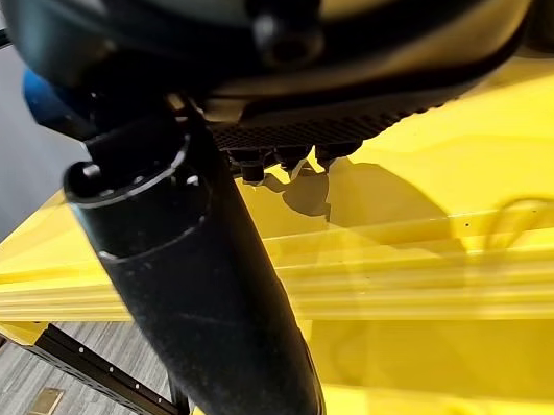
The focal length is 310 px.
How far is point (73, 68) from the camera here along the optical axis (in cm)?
4.7

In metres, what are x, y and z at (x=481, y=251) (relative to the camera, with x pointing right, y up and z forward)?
(0.069, -0.015, 0.108)

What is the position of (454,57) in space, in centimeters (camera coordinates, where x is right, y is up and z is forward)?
(2.9, 2.4, 5.4)

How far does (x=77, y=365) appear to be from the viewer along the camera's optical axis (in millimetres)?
397

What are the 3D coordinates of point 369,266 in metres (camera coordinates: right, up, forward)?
(0.036, -0.023, 0.121)

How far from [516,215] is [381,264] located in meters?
0.047

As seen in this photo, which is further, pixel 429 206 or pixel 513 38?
pixel 429 206

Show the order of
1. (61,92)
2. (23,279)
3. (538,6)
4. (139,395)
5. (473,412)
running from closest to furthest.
(61,92)
(538,6)
(23,279)
(473,412)
(139,395)

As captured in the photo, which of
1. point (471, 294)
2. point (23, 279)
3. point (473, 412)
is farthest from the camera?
point (473, 412)

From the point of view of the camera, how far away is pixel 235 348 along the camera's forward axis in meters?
0.058

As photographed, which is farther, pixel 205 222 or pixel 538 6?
pixel 538 6

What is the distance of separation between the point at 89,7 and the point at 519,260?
129 millimetres

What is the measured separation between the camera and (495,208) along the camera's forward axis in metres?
0.117

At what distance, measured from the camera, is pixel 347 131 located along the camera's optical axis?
0.242ft

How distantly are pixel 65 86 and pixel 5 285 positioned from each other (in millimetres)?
271

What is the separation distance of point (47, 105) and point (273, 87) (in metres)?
0.037

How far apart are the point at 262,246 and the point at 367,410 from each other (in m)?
0.458

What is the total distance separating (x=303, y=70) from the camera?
0.052 meters

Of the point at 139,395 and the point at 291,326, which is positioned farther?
the point at 139,395

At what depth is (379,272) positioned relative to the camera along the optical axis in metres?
0.121

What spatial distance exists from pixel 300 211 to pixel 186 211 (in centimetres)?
10.5

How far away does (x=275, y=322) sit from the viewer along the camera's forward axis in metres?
0.061

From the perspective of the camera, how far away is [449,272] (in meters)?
0.113
